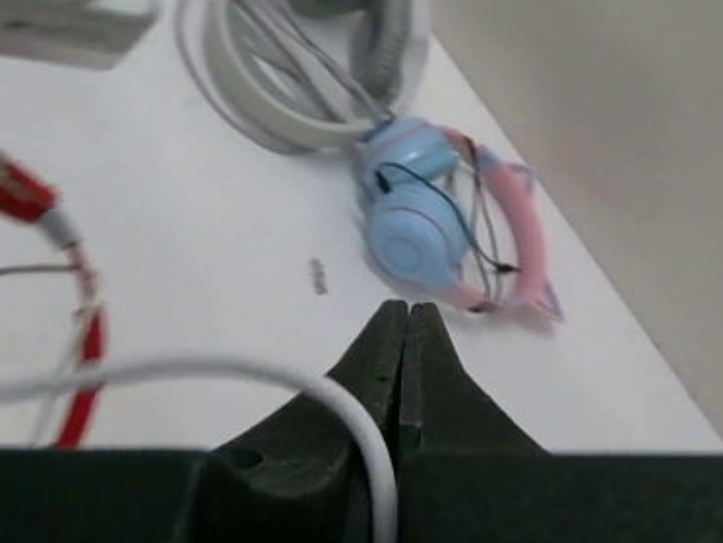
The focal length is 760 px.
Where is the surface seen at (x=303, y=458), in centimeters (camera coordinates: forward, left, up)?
(7.6, 0.5, -1.8)

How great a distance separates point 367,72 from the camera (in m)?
0.67

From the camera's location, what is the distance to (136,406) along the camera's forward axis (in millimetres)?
510

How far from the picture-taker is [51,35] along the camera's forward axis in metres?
0.17

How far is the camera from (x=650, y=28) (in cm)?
64.6

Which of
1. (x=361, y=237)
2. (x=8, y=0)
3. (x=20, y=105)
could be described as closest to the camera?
(x=8, y=0)

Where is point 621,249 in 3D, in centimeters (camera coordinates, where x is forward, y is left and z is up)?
(76.9, -27.0, 2.3)

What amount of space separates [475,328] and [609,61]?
28.1 centimetres

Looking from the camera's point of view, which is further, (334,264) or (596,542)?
(334,264)

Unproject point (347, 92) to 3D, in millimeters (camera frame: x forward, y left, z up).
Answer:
(634, 11, 150)

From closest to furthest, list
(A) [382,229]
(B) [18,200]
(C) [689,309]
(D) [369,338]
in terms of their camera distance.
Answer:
(D) [369,338]
(B) [18,200]
(A) [382,229]
(C) [689,309]

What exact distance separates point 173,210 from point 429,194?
0.20 meters

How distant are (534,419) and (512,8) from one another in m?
0.40

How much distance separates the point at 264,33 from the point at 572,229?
14.79 inches

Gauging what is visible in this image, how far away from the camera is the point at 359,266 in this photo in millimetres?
643

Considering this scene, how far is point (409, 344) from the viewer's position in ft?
0.38

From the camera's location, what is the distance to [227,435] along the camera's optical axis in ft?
1.75

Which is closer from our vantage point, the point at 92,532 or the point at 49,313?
the point at 92,532

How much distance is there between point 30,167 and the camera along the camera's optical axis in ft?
1.76

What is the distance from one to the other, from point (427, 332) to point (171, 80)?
552 mm

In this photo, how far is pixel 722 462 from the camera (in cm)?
3.3

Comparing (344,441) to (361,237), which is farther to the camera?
(361,237)

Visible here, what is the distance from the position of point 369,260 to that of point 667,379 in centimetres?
36.3
